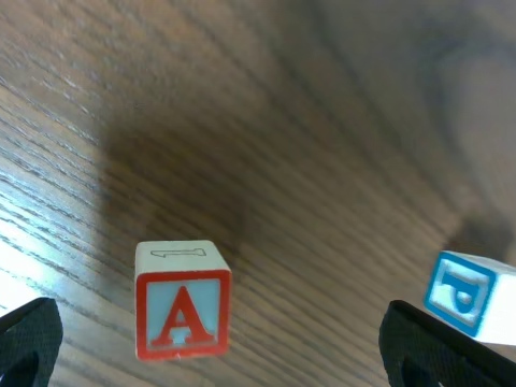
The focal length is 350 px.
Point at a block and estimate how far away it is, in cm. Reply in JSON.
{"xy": [183, 269], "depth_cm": 10.7}
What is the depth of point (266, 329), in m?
0.154
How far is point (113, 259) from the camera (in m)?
0.134
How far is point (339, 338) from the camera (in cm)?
16.4
